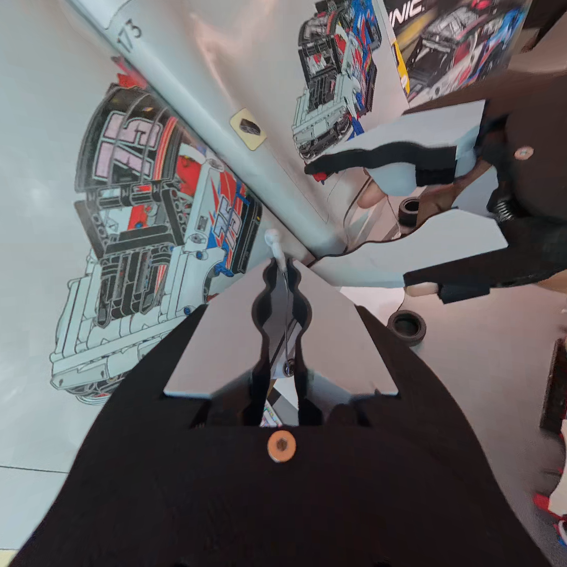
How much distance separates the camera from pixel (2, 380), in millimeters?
93mm
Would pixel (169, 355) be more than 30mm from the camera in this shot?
Yep
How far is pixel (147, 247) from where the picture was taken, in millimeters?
116mm
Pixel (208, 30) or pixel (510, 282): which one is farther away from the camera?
Pixel (208, 30)
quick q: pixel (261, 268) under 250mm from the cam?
Yep
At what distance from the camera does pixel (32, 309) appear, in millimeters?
95mm
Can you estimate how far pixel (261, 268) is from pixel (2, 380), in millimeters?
112mm
